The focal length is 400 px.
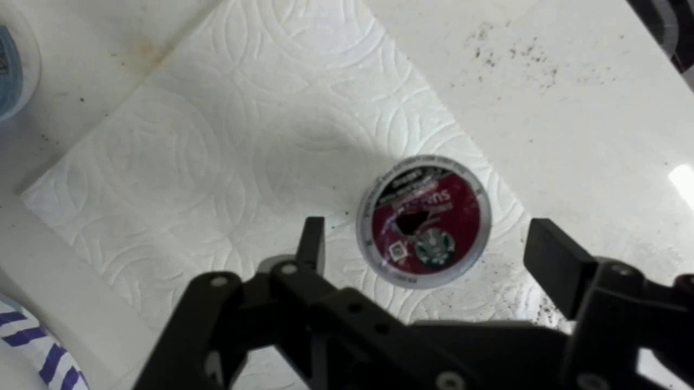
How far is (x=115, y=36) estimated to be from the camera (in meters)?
0.179

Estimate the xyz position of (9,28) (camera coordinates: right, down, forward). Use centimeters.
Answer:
(-14.0, -6.9, 16.3)

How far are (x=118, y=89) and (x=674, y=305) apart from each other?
0.736 ft

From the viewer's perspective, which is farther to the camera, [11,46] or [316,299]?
[11,46]

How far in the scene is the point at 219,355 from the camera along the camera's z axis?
88 millimetres

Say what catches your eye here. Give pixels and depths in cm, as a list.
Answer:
- small coffee pod [425, 222]: 17.0 cm
- white paper towel [217, 145]: 18.7 cm

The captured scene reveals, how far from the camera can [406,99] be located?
0.604 feet

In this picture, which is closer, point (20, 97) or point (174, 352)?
point (174, 352)

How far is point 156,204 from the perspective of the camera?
0.192 metres

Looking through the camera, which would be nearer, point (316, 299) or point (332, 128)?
point (316, 299)

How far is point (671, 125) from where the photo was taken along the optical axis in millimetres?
187

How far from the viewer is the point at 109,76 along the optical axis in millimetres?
183

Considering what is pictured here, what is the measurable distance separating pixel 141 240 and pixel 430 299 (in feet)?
0.479

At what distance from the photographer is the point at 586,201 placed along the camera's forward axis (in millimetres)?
193

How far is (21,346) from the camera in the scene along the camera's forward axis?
0.163m

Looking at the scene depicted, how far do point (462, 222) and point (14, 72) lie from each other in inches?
7.77

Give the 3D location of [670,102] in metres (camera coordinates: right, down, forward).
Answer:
(0.149, -0.044, 0.186)

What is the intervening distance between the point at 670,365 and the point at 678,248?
0.113 m
